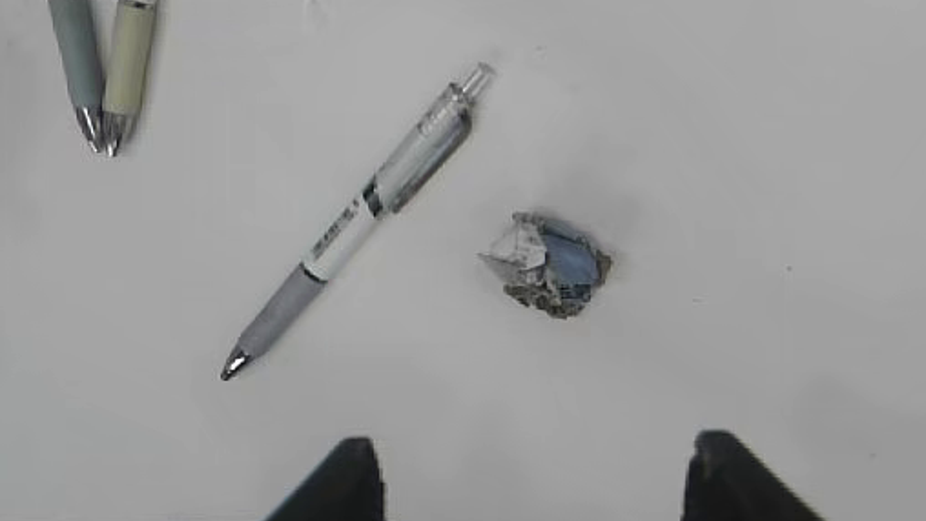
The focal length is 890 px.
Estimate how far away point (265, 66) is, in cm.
31.6
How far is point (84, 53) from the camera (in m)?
0.32
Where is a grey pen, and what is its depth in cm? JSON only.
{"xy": [429, 144], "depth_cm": 30.3}
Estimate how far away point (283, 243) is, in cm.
32.7
